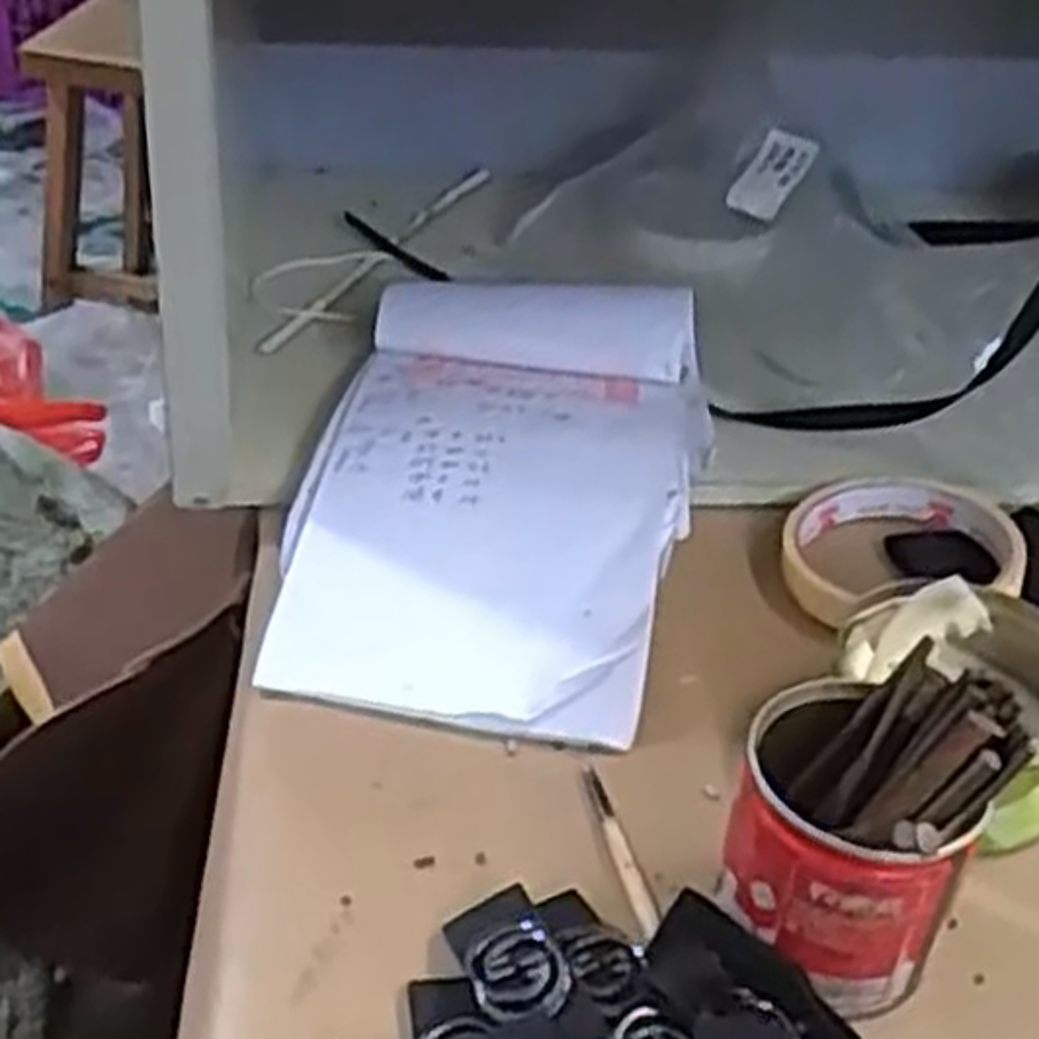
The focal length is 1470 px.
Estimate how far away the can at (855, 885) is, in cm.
40.4
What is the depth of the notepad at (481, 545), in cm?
56.8
